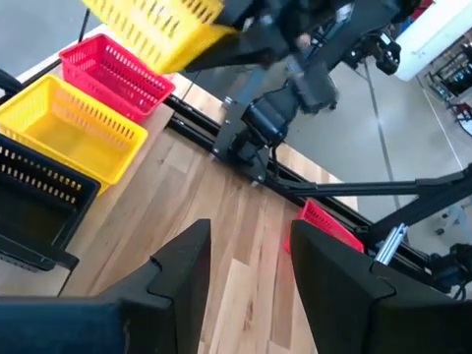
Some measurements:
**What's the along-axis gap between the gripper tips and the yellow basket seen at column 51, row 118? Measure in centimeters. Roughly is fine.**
Roughly 35cm.

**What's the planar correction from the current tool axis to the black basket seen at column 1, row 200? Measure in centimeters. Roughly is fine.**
Move the gripper 26cm left and 9cm down.

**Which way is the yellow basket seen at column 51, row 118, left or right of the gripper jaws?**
Looks like left.

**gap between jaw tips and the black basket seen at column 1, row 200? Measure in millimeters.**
I'd put it at 357mm.

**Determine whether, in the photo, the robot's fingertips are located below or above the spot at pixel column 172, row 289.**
In the photo, the robot's fingertips are above the spot at pixel column 172, row 289.

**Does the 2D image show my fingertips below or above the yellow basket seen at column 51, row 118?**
The fingertips appear below the yellow basket seen at column 51, row 118 in the 2D image.

